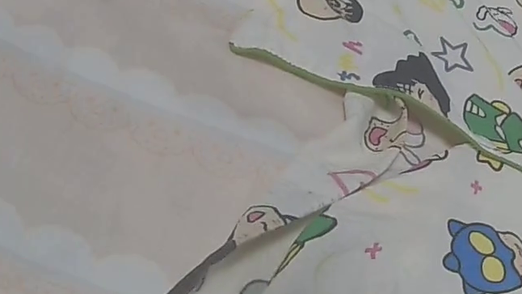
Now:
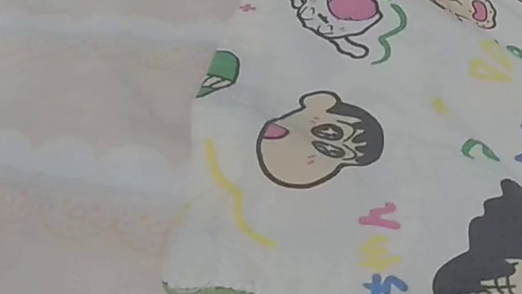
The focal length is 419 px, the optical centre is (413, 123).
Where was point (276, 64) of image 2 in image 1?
out of view
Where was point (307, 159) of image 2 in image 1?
[322, 7]
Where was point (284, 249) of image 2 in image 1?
[303, 42]
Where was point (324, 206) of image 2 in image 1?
[325, 32]
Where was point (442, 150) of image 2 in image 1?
[392, 29]
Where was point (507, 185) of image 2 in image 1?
[421, 54]
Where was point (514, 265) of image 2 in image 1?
[414, 82]
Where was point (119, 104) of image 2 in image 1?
out of view
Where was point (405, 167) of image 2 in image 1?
[371, 29]
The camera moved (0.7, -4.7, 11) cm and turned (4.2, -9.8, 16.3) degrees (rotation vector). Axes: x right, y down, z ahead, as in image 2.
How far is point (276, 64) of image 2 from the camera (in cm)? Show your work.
In image 1: out of view, so can't triangulate
Estimated depth ~ 16.3 cm
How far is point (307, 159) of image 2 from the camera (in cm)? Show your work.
In image 1: (322, 7)
Lens distortion: small
Without the rotation = (322, 7) rotated by (-4.2, 9.8, -16.3) degrees = (372, 61)
Parallax in y = 61 - 159 = -98 px
Pixels from centre = 61 - 123 = -62 px
Depth = (focal length * move down - pixels from centre * move ahead) / parallax = (419 * (-4.7) - (-62) * 11) / (-98) = (-1969.3 - (-682)) / (-98) = -1287.3 / (-98) = 13.1 cm
